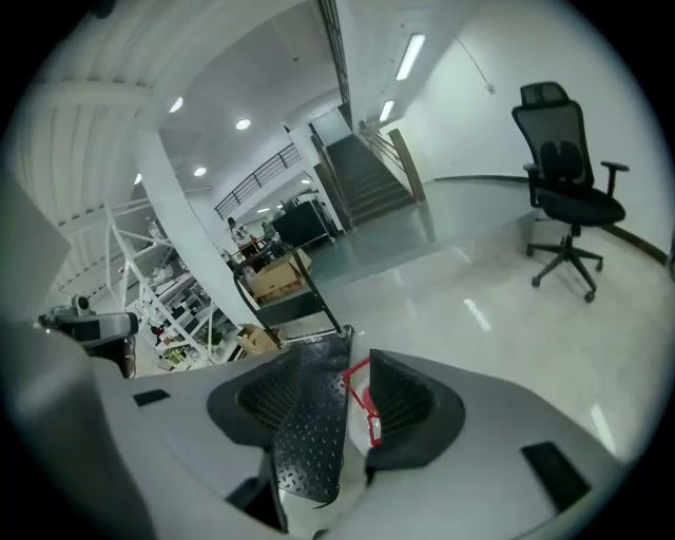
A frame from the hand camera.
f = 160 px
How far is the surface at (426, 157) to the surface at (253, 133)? approximately 652 centimeters
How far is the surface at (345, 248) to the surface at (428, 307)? approximately 129 centimeters
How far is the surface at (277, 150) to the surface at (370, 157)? approximately 426 centimeters
